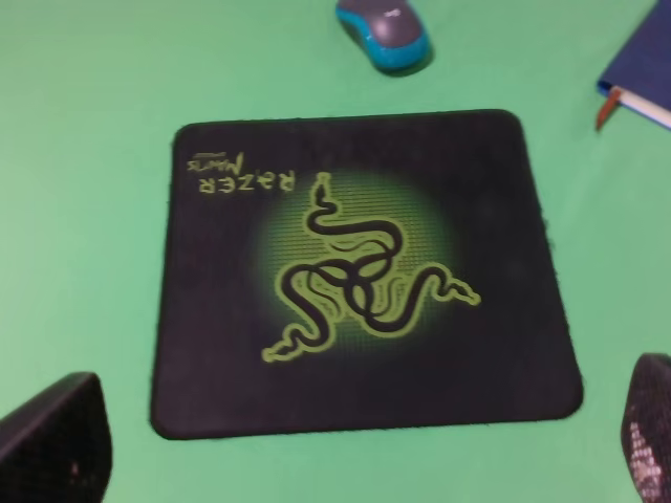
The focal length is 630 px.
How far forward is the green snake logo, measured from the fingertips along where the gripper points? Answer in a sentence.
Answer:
Moving straight along its axis, the tool tip reaches the level of the green snake logo after 28.4 centimeters.
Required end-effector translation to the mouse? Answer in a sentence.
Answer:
The three-part move needed to put the fingertips on the mouse is 3.6 centimeters to the right, 4.4 centimeters up and 42.2 centimeters forward.
